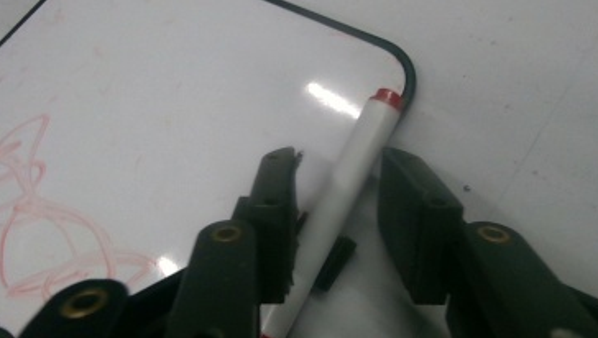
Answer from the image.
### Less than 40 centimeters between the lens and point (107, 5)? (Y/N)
Y

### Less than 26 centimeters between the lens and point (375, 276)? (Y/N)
Y

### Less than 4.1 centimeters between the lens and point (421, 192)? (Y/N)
N

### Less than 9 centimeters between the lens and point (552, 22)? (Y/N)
N

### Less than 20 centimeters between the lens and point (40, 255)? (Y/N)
Y

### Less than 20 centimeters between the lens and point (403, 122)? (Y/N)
Y

